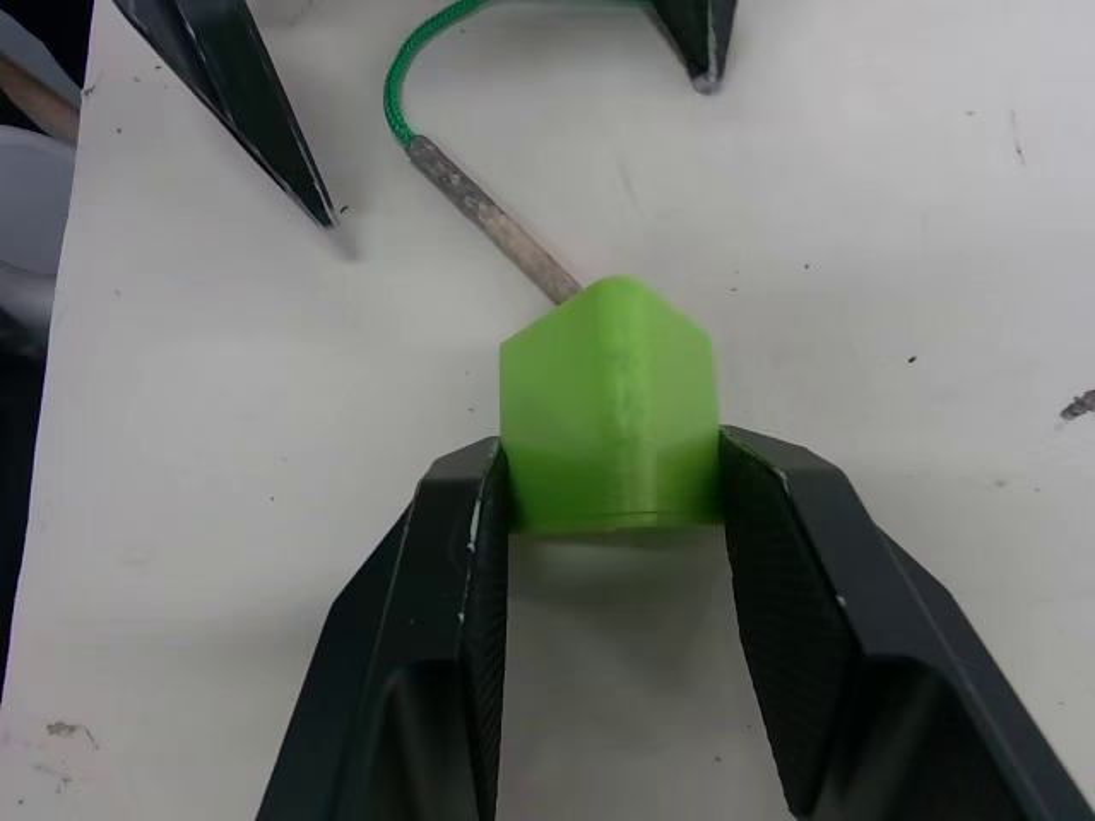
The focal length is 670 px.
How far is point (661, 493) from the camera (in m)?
0.076
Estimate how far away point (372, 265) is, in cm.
11.7
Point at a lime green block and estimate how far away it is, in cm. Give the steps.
Position in the image: (606, 411)
Opposite edges: (598, 282), (617, 529)
Span in the image = sqrt((617 - 598)^2 + (529 - 282)^2) = 248 px
True span ≈ 2.9 cm
Depth = focal length * true span / span in the image = 670 * 2.9 / 248 = 7.8 cm
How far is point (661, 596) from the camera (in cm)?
9.5
